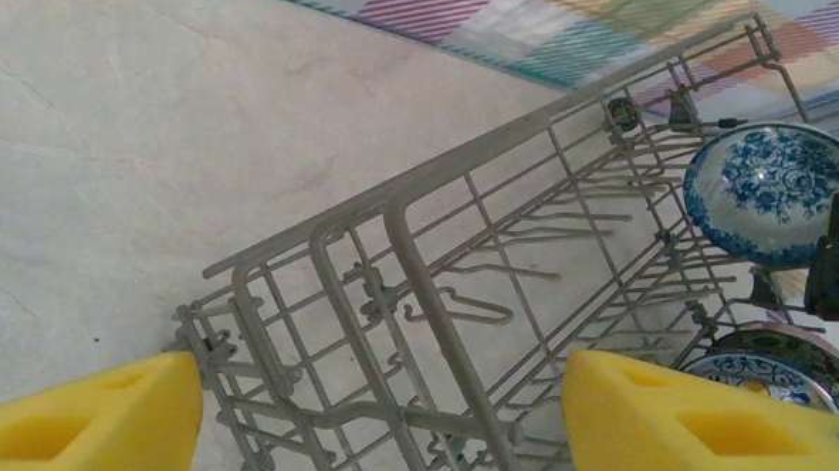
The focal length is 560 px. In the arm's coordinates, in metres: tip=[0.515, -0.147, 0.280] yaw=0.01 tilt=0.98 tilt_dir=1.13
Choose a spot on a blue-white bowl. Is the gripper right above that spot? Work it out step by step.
Blue-white bowl: at (761, 183)
Going straight down, the gripper lands at: (120, 393)
Offset right in the picture: about 0.411 m
Offset up in the picture: about 0.146 m
Picture right, in the arm's axes = (cos(yaw), sin(yaw)) = (cos(0.01), sin(0.01)) = (1.000, 0.010)
Picture up, in the arm's axes = (-sin(yaw), cos(yaw)) = (-0.010, 1.000)
Move = offset right * picture right + offset up * picture up = 0.411 * (1.000, 0.010) + 0.146 * (-0.010, 1.000) = (0.410, 0.150) m
Target = tip + move = (0.515, -0.147) + (0.410, 0.150) = (0.925, 0.003) m
Length of the move = sqrt(0.410^2 + 0.150^2) = 0.437 m
Lined up (within 0.02 m)? 0.437 >= 0.02, so no
